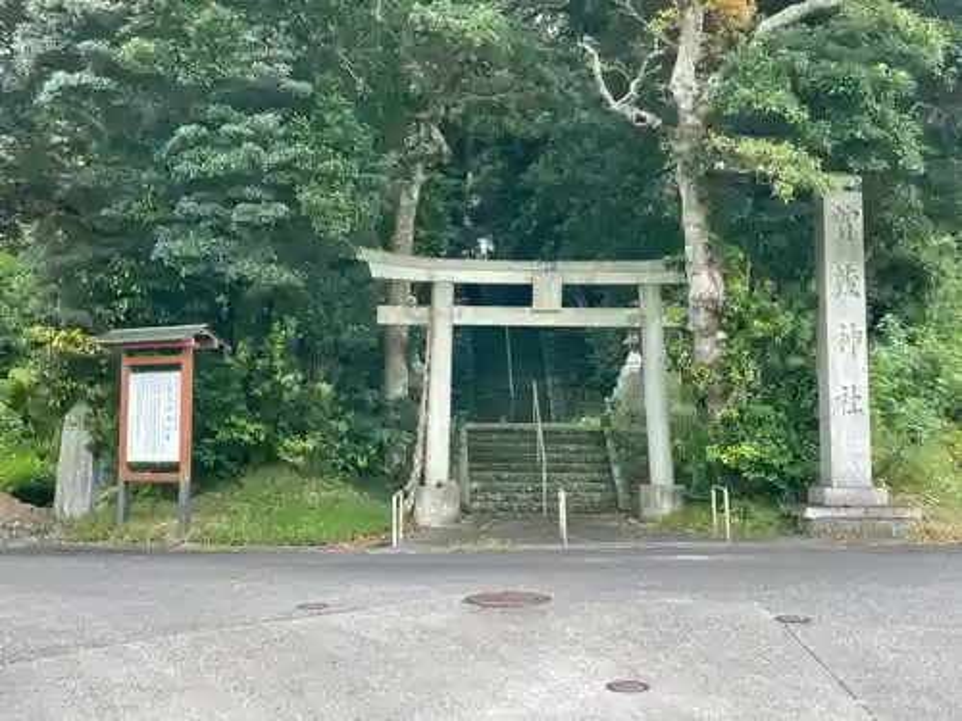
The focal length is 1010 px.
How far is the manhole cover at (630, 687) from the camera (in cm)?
572.3
